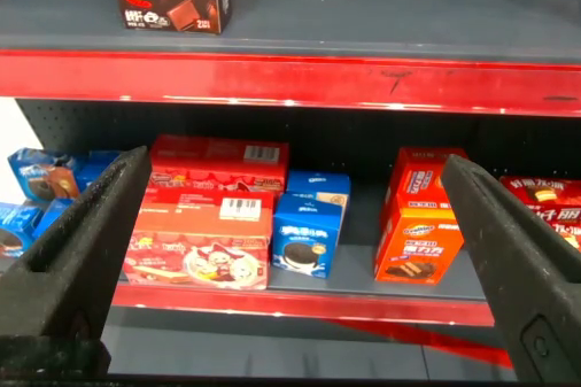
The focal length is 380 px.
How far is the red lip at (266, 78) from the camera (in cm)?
30.9
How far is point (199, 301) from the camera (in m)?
0.641
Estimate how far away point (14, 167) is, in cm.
68.3
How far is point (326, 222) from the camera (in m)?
0.555
